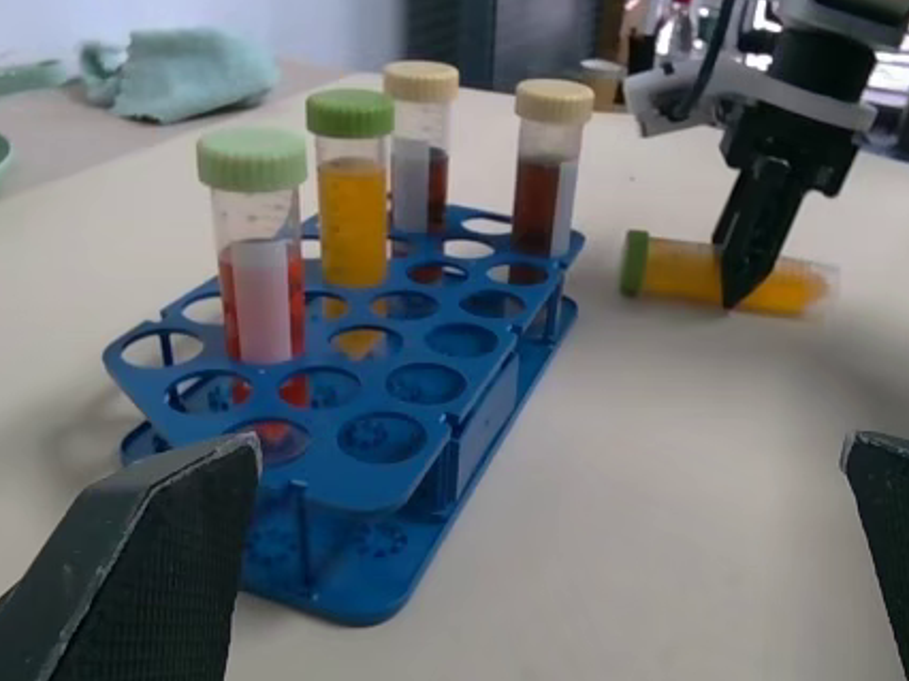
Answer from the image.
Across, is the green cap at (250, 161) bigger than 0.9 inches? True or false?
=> true
